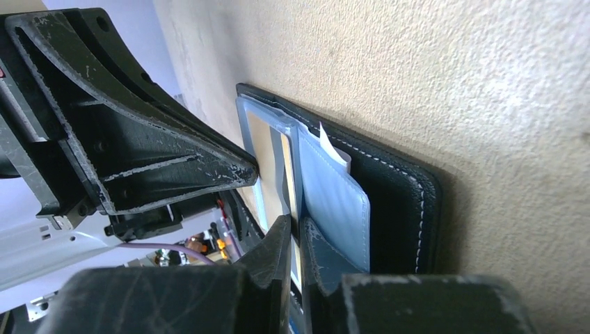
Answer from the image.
[request] Would you say the point at (418, 133) is behind the point at (540, 74), depth-wise, from the camera's view?
A) Yes
B) No
[reply] A) Yes
[request] Estimate the distance between the camera and the point at (221, 56).
A) 0.320 meters
B) 0.468 meters
C) 0.219 meters
[reply] C) 0.219 meters
[request] Figure out the depth difference between the point at (110, 201) and the closer point at (474, 134)
A) 0.104 meters
B) 0.048 meters
[reply] A) 0.104 meters
[request] Camera-to-point at (566, 19) range?
A) 0.081 meters
B) 0.041 meters
C) 0.021 meters
D) 0.160 meters
[reply] B) 0.041 meters
